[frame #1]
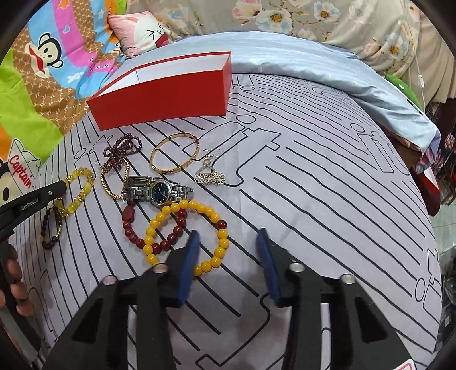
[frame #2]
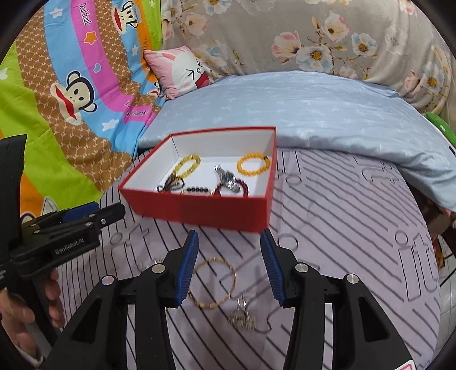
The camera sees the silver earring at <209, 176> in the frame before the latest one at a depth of 0.16 meters.
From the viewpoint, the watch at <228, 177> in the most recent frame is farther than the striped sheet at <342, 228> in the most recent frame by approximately 0.09 meters.
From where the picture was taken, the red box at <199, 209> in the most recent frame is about 0.21 meters away.
